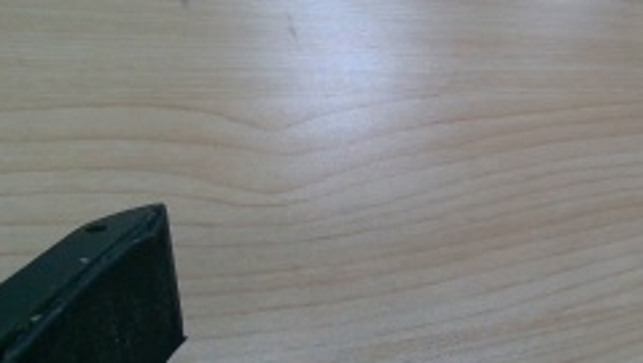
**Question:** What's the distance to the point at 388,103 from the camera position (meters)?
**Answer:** Approximately 0.188 meters

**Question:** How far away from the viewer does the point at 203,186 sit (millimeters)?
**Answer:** Approximately 156 millimeters

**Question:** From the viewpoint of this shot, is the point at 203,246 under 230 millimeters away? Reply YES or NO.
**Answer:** YES

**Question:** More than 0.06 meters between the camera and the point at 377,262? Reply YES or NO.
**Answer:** YES

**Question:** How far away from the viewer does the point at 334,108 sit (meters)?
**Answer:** Approximately 0.183 meters

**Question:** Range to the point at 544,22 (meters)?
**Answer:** Approximately 0.237 meters

